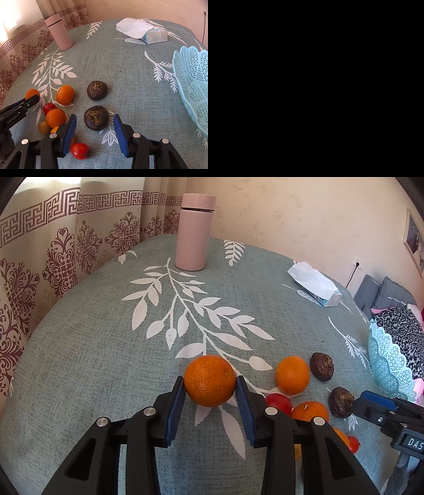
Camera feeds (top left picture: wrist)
Tell me: the dark brown fruit seen at column 96, row 117 or the red tomato seen at column 80, row 151, which is nearer the camera? The red tomato
Determine whether pixel column 84, row 135 is positioned at a distance of less than 100 mm from the camera. Return a boolean. False
how far away is pixel column 170, row 92 from the red tomato seen at column 80, row 151 183 mm
How long would a straight line from the dark brown fruit seen at column 96, row 117 to pixel column 163, row 53 be? 242 mm
Which has the larger distance to the camera, pixel column 163, row 53 or pixel column 51, row 119? Pixel column 163, row 53
Between pixel column 84, row 122 and pixel column 132, row 76, which is at greater depth? Pixel column 132, row 76
